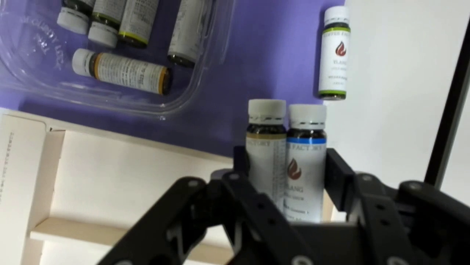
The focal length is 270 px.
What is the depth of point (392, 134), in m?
0.26
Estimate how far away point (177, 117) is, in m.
0.25
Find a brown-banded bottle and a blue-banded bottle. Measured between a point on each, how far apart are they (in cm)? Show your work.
Brown-banded bottle: at (266, 154), depth ≈ 15.3 cm
Blue-banded bottle: at (305, 169), depth ≈ 15.0 cm
Offset across the image ≈ 2.3 cm
Depth offset = 15.3 - 15.0 = 0.3 cm
Distance = √(offset across the image² + depth offset²) = √(2.3² + 0.3²) = 2.3 cm
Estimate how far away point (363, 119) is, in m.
0.26
